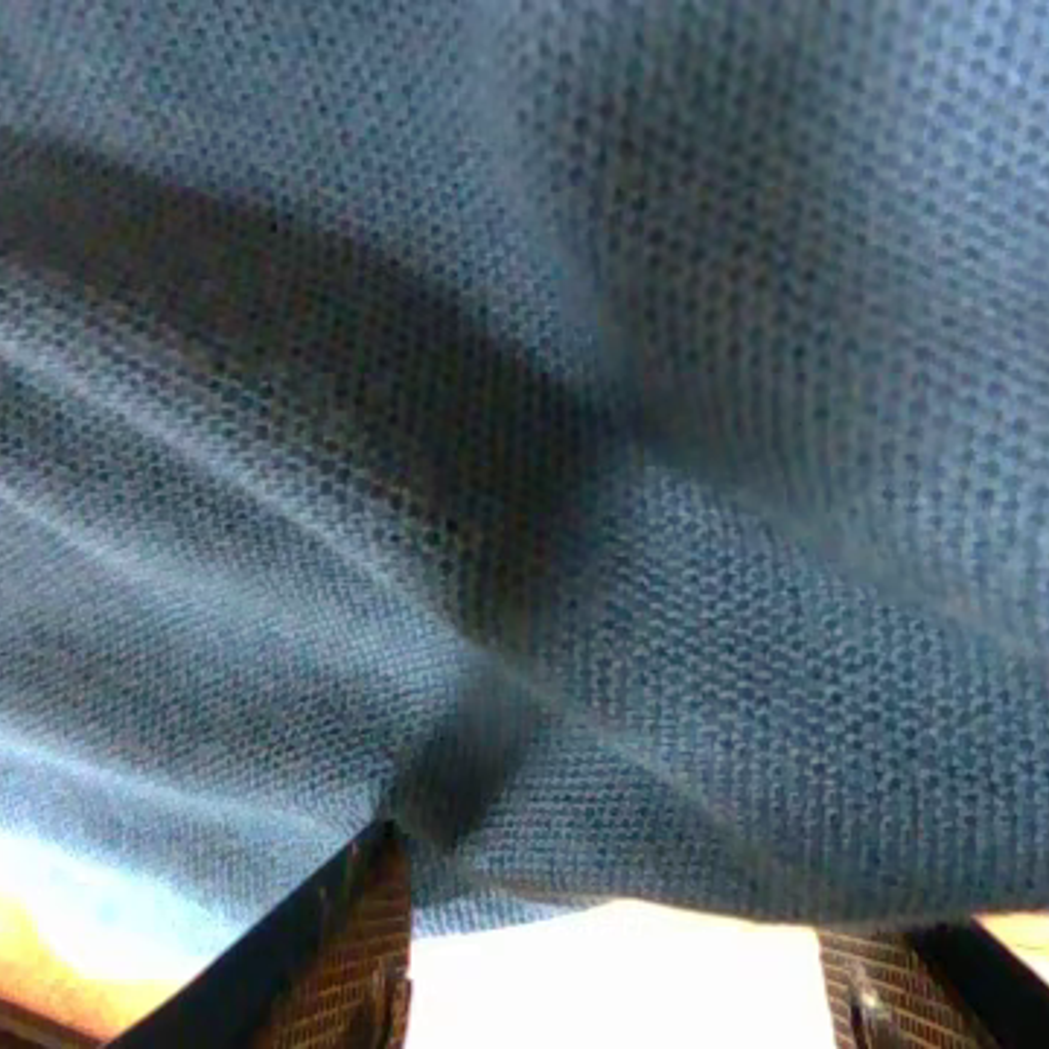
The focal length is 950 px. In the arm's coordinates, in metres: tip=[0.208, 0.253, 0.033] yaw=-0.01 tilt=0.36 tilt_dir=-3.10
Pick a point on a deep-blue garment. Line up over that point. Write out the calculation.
Deep-blue garment: pixel (324, 374)
Spot straight below the gripper: (633, 868)
Offset right in the picture ≈ -0.026 m
Offset up in the picture ≈ 0.050 m
Picture right, in the arm's axes = (cos(yaw), sin(yaw)) = (cos(-0.01), sin(-0.01)) = (1.000, -0.010)
Picture up, in the arm's axes = (-sin(yaw), cos(yaw)) = (0.010, 1.000)
Move = offset right × picture right + offset up × picture up = -0.026 × (1.000, -0.010) + 0.050 × (0.010, 1.000) = (-0.025, 0.050) m
New position = tip + move = (0.208, 0.253) + (-0.025, 0.050) = (0.183, 0.303) m
Length of the move = √((-0.025)² + 0.050²) = 0.056 m
Already lined up (within 0.02 m)? 0.056 ≥ 0.02, so no
